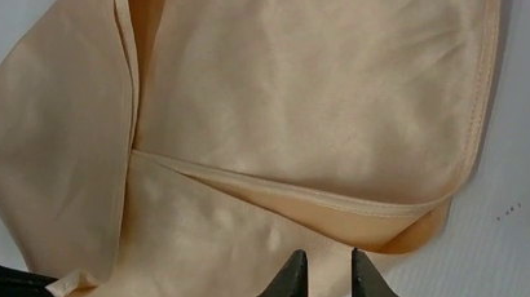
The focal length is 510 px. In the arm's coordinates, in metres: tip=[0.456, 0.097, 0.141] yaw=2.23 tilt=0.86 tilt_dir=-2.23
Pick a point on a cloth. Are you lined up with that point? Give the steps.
Cloth: pixel (248, 91)
Spot straight below the gripper: (392, 215)
Offset right in the picture ≈ -0.084 m
Offset up in the picture ≈ 0.069 m
Picture right, in the arm's axes = (cos(yaw), sin(yaw)) = (cos(2.23), sin(2.23)) = (-0.612, 0.790)
Picture up, in the arm's axes = (-sin(yaw), cos(yaw)) = (-0.790, -0.612)
Move = offset right × picture right + offset up × picture up = -0.084 × (-0.612, 0.790) + 0.069 × (-0.790, -0.612) = (-0.003, -0.109) m
Goal = tip + move = (0.456, 0.097) + (-0.003, -0.109) = (0.453, -0.012) m
Length of the move = √((-0.003)² + (-0.109)²) = 0.109 m
Lined up (within 0.02 m)? 0.109 ≥ 0.02, so no
